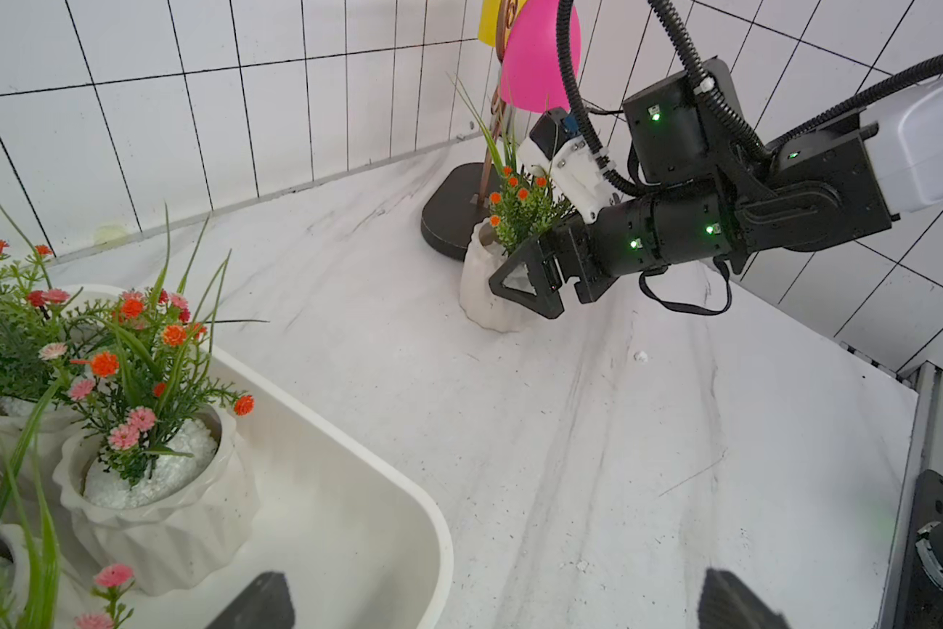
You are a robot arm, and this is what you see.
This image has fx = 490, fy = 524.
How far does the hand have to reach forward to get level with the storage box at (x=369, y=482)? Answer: about 166 millimeters
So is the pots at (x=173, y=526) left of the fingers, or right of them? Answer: left
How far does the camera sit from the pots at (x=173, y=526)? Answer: about 259 millimeters
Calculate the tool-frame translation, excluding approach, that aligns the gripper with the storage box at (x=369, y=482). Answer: left: 72 millimeters / down: 136 millimeters
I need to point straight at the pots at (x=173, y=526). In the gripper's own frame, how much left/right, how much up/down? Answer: left: 166 millimeters / down: 123 millimeters
